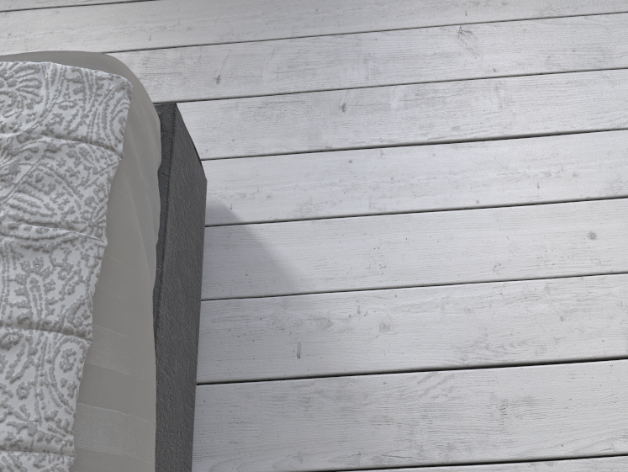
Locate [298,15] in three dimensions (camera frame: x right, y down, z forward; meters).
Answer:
(-0.04, -0.56, 1.89)

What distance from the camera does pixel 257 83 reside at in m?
1.79

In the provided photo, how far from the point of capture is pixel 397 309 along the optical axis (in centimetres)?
149

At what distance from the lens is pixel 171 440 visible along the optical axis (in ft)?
4.01

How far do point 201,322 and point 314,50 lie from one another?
0.74m

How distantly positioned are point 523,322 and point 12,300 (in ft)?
3.10

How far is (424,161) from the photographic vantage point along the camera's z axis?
5.41 feet

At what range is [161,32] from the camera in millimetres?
1898

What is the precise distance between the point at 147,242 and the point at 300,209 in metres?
0.53

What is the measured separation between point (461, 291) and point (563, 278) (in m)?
0.21

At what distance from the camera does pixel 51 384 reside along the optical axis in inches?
34.7

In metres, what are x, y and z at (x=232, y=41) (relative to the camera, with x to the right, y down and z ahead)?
(-0.20, -0.49, 1.86)

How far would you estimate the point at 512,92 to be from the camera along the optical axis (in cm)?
171

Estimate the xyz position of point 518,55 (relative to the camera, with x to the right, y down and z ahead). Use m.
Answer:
(0.49, -0.43, 1.76)

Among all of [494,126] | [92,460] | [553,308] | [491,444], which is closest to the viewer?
[92,460]

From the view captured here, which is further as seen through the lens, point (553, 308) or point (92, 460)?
point (553, 308)

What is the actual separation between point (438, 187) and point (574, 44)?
53 cm

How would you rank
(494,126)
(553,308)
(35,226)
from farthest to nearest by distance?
(494,126) > (553,308) > (35,226)

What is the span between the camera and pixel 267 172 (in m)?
1.67

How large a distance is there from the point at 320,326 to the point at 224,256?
0.86ft

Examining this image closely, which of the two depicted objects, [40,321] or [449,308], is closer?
[40,321]

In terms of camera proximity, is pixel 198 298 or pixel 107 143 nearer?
pixel 107 143

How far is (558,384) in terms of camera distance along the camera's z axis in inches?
54.8
